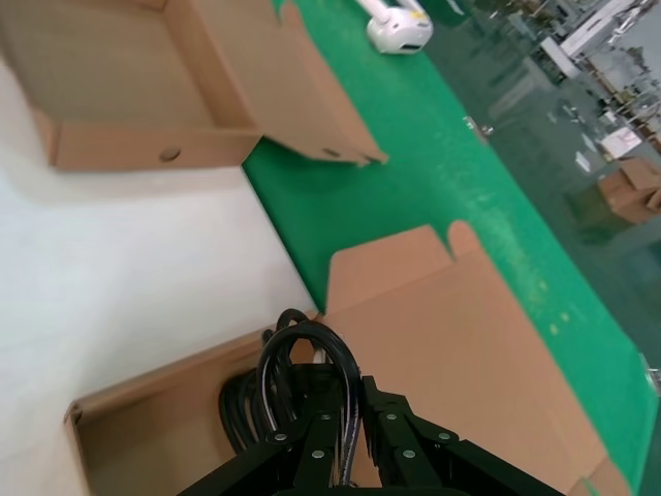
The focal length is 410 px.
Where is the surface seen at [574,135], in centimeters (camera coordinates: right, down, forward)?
(231.2, -108.6, 382.2)

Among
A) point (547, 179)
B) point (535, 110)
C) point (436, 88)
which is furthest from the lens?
point (535, 110)

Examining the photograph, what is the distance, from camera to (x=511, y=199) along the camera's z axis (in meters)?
0.73

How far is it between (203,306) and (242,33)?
35.1cm

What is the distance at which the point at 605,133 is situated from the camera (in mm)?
4388

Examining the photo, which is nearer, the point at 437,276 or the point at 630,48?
the point at 437,276

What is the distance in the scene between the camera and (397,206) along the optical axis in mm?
530

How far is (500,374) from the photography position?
14.76 inches

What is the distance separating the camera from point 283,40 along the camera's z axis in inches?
22.58

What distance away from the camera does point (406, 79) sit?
74.8 centimetres

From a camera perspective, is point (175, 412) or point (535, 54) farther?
point (535, 54)

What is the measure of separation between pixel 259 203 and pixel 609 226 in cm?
345.5

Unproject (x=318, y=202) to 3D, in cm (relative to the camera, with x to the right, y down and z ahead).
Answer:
(-1.5, -5.3, 45.0)

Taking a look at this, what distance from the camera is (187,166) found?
391 mm

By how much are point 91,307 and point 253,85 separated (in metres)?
0.29

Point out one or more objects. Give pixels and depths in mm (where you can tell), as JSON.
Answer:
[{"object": "full box", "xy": [156, 435], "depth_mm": 266}, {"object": "cable", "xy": [352, 391]}]

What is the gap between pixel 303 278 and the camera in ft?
1.32

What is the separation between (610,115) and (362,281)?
5.99 m
